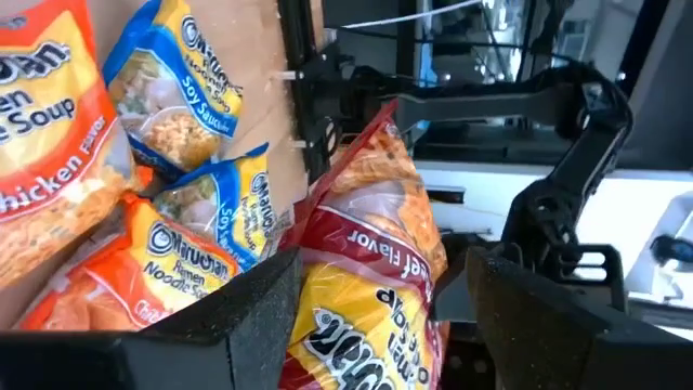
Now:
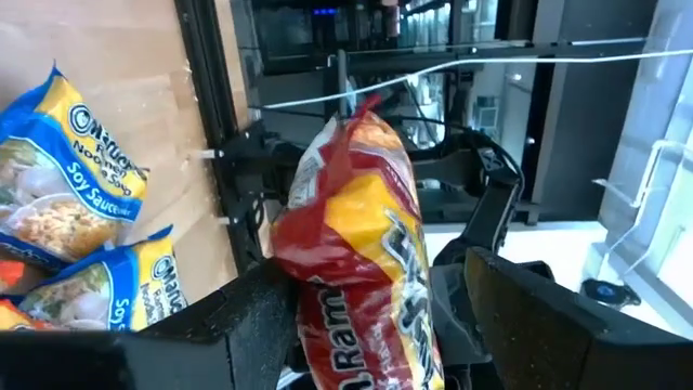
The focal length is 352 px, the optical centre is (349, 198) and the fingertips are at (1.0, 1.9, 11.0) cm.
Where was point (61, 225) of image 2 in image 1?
[178, 137]
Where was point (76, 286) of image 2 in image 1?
[191, 193]
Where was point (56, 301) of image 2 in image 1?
[177, 205]
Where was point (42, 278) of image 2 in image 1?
[164, 184]
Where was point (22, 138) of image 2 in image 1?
[146, 49]
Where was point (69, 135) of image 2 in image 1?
[182, 49]
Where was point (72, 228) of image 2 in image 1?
[186, 139]
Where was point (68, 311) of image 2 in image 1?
[186, 214]
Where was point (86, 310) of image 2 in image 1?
[199, 215]
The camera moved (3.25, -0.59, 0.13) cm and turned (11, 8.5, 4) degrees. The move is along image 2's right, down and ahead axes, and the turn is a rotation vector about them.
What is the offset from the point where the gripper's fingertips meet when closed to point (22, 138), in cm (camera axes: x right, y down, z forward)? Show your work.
Same point in image 1: (146, 49)
Lens distortion: small
Corrected for the turn = (146, 49) rotated by (-11, -8.5, -4) degrees = (76, 129)
Disparity in x = 76 - 22 = 54 px
Pixels from centre = 76 - 349 = -273 px
Depth = (focal length · move right - pixels from centre · move ahead) / disparity = (352 · 3.25 - (-273) · 0.13) / 54 = (1144 - (-35.49)) / 54 = 1179.49 / 54 = 21.8 cm
Right of the camera ≈ -20.6 cm
Down from the camera ≈ -3.8 cm
Offset = (right, down, depth) - fingertips = (-20.6, -3.8, 21.8) - (1.0, 1.9, 11.0) = (-21.6, -5.7, 10.8) cm
Would the fingertips close on that exact spot? no
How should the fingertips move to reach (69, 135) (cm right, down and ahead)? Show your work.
Same point in image 1: (182, 49)
Lens distortion: small
Corrected for the turn = (182, 49) rotated by (-11, -8.5, -4) degrees = (117, 128)
Disparity in x = 117 - 69 = 48 px
Pixels from centre = 117 - 349 = -232 px
Depth = (focal length · move right - pixels from centre · move ahead) / disparity = (352 · 3.25 - (-232) · 0.13) / 48 = (1144 - (-30.16)) / 48 = 1174.16 / 48 = 24.5 cm
Right of the camera ≈ -19.8 cm
Down from the camera ≈ -4.4 cm
Offset = (right, down, depth) - fingertips = (-19.8, -4.4, 24.5) - (1.0, 1.9, 11.0) = (-20.8, -6.3, 13.5) cm
Would the fingertips close on that exact spot? no
